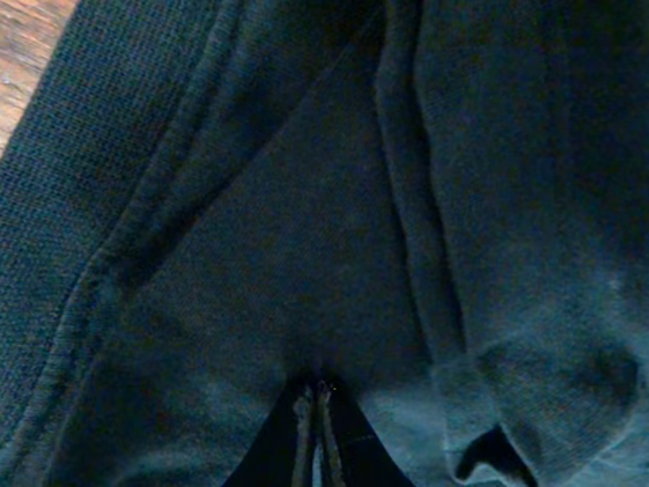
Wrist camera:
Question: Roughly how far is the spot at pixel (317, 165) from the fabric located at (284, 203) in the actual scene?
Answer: ~0.9cm

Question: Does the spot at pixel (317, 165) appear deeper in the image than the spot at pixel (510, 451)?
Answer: no

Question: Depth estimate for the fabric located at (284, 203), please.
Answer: ~8.1cm

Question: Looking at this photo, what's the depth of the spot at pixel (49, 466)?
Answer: ~9.2cm

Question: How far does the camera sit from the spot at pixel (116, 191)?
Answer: ~7.5cm

